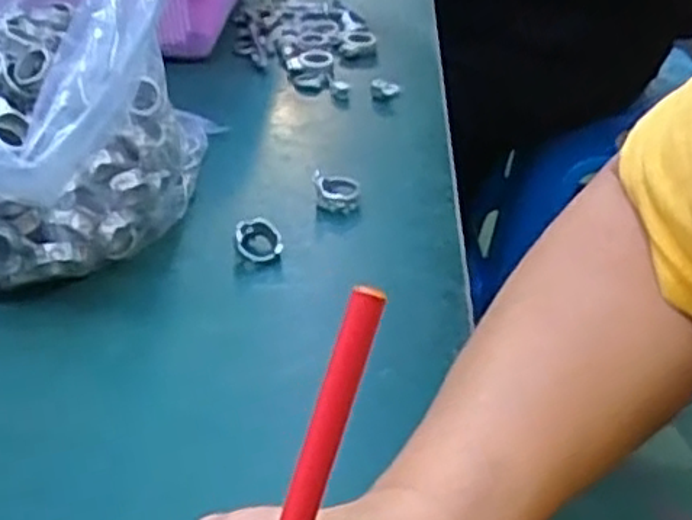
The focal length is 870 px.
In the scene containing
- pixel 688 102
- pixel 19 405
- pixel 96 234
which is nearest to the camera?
pixel 688 102

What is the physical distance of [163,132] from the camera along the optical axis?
447 millimetres

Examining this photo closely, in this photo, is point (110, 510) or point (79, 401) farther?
point (79, 401)

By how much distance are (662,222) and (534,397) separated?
8.3 centimetres

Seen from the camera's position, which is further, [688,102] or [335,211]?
[335,211]

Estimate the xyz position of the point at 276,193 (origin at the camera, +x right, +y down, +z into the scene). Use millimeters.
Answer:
(-40, -38, 498)

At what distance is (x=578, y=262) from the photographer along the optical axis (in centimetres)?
34.0

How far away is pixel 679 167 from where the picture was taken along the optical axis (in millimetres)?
313

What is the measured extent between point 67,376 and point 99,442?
4.2cm

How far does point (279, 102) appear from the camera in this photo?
59.2 centimetres

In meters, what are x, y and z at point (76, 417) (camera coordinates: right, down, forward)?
(-0.113, 0.066, 0.364)

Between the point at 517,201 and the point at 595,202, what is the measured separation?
0.784 meters

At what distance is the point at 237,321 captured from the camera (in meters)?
0.411

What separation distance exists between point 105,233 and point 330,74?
0.255 m

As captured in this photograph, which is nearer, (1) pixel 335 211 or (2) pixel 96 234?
(2) pixel 96 234

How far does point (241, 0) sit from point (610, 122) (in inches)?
21.71

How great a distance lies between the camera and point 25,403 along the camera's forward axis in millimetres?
369

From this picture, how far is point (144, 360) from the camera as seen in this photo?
38.9 centimetres

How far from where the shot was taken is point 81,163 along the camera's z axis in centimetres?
40.1

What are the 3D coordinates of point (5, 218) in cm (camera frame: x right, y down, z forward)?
(-15.4, -1.9, 39.3)

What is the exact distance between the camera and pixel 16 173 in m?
0.383

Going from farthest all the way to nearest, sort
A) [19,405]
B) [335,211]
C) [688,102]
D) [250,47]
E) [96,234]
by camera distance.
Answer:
1. [250,47]
2. [335,211]
3. [96,234]
4. [19,405]
5. [688,102]

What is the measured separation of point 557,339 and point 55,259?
22.8 centimetres
